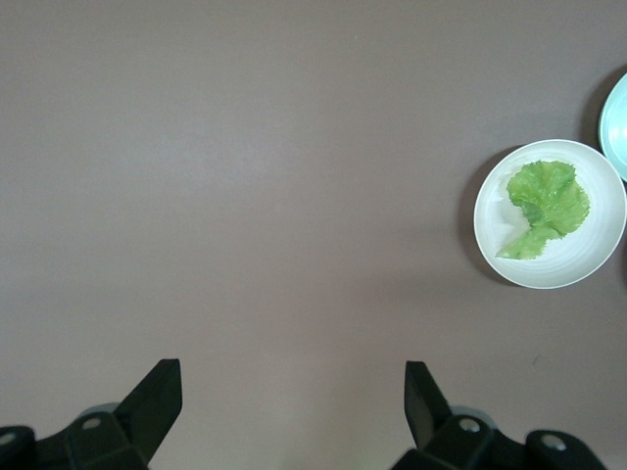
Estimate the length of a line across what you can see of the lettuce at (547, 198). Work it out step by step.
True size ≈ 14.2 cm
Edges: (540, 254), (553, 162)
Apparent size = √((553 - 540)² + (254 - 162)²) = 93 px
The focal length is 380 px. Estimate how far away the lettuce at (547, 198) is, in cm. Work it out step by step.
Depth = focal length · true size / apparent size = 380 · 14.2 / 93 = 58.0 cm
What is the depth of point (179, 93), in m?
0.587
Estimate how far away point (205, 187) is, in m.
0.606
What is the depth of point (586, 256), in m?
0.583
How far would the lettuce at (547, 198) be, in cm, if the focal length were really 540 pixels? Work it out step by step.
Depth = focal length · true size / apparent size = 540 · 14.2 / 93 = 82.5 cm
